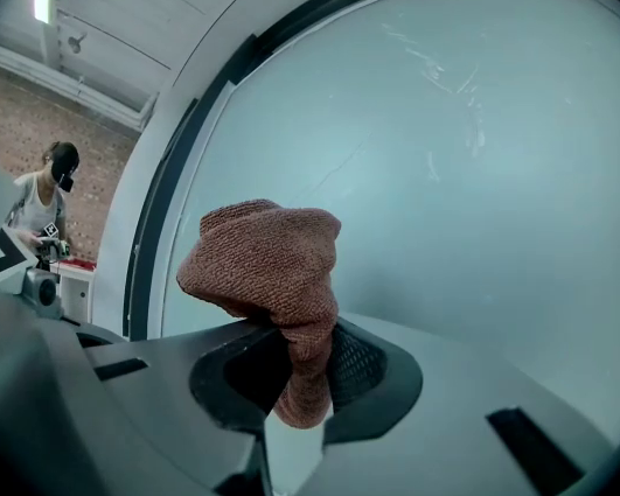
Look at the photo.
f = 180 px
[request] Please compare the spot at [434, 203] and the spot at [291, 121] and say which is nearer to the camera. Answer in a sentence.
[reply] The spot at [434, 203] is closest.
[request] Please estimate how far the spot at [422, 195] lies from the spot at [432, 340]. Use cm. Answer in a sentence.
[reply] I get 12.3 cm.
[request] The spot at [422, 195] further away than the spot at [231, 222]?
[reply] yep
[request] Is the spot at [392, 300] at a shallower depth than the spot at [173, 198]?
[reply] yep
[request] Depth estimate for the spot at [432, 340], please. Use cm. Answer in a sentence.
[reply] The spot at [432, 340] sits about 11.7 cm away.
[request] How much is the distance from the spot at [291, 121] to the spot at [231, 222]? Use cm. Answer in a sentence.
[reply] I'd say 30.3 cm.
